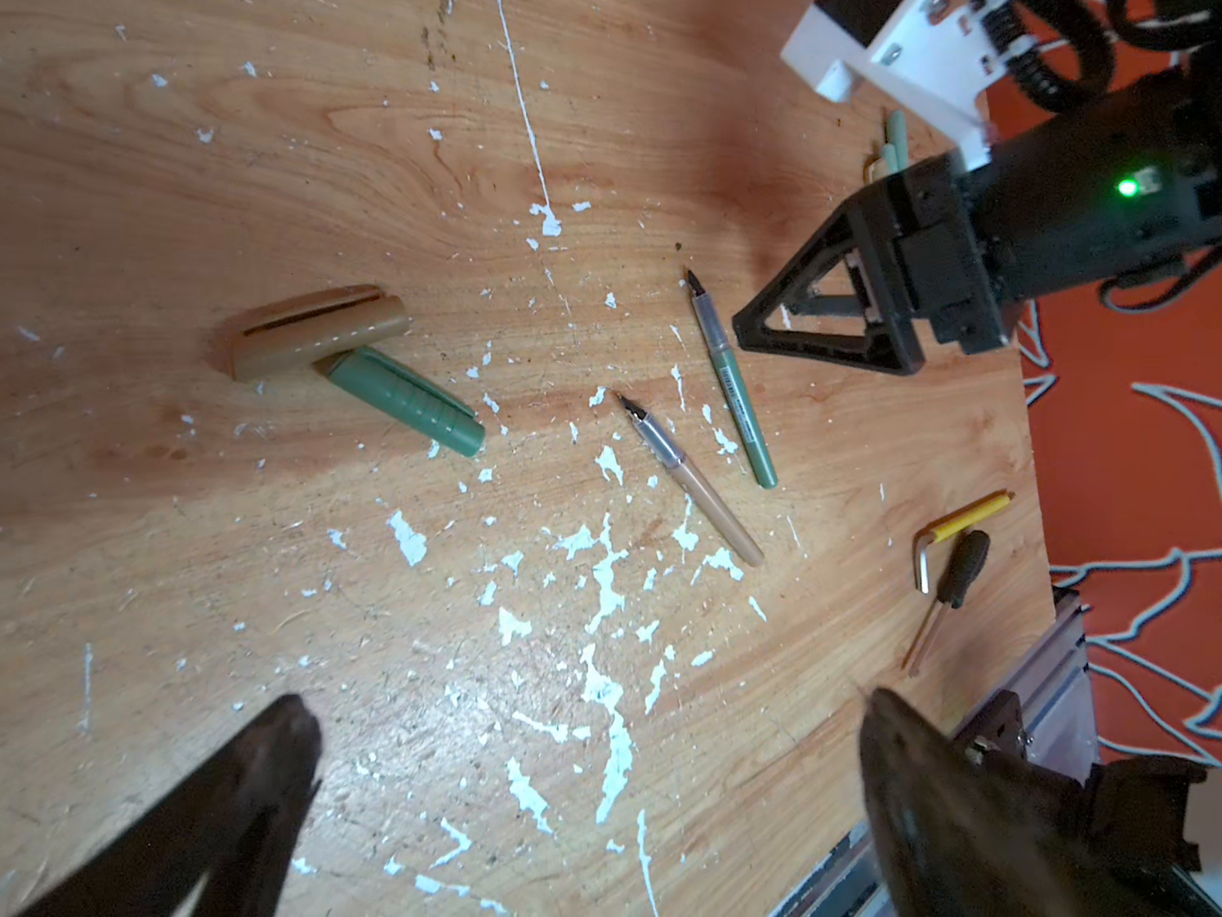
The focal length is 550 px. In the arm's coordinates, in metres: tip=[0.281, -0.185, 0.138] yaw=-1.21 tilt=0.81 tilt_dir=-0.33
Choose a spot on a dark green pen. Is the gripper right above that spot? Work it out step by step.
Dark green pen: pixel (724, 363)
Spot straight below the gripper: (376, 600)
Gap right in the image ≈ 0.177 m
Gap up in the image ≈ 0.098 m
Image right, in the arm's axes = (cos(yaw), sin(yaw)) = (cos(-1.21), sin(-1.21)) = (0.353, -0.936)
Image up, in the arm's axes = (-sin(yaw), cos(yaw)) = (0.936, 0.353)
Move = gap right × image right + gap up × image up = 0.177 × (0.353, -0.936) + 0.098 × (0.936, 0.353) = (0.154, -0.131) m
Target = tip + move = (0.281, -0.185) + (0.154, -0.131) = (0.435, -0.316) m
Length of the move = √(0.154² + (-0.131)²) = 0.202 m
Lined up (within 0.02 m)? 0.202 ≥ 0.02, so no
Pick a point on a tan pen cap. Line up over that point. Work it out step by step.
Tan pen cap: pixel (327, 322)
Spot straight below the gripper: (376, 600)
Gap right in the image ≈ -0.022 m
Gap up in the image ≈ 0.089 m
Image right, in the arm's axes = (cos(yaw), sin(yaw)) = (cos(-1.21), sin(-1.21)) = (0.353, -0.936)
Image up, in the arm's axes = (-sin(yaw), cos(yaw)) = (0.936, 0.353)
Move = gap right × image right + gap up × image up = -0.022 × (0.353, -0.936) + 0.089 × (0.936, 0.353) = (0.076, 0.052) m
Target = tip + move = (0.281, -0.185) + (0.076, 0.052) = (0.357, -0.133) m
Length of the move = √(0.076² + 0.052²) = 0.092 m
Lined up before the move (within 0.02 m)? 0.092 ≥ 0.02, so no
